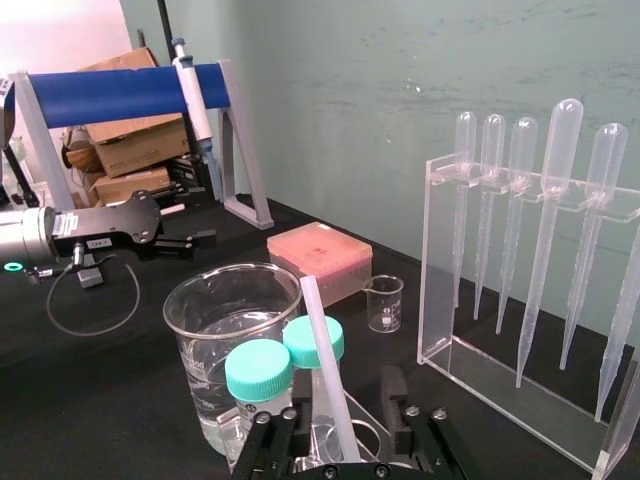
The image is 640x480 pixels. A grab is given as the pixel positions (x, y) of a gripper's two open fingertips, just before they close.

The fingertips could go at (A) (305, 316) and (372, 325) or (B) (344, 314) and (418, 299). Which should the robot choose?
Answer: B

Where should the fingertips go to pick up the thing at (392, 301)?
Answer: [[355, 307], [412, 308]]

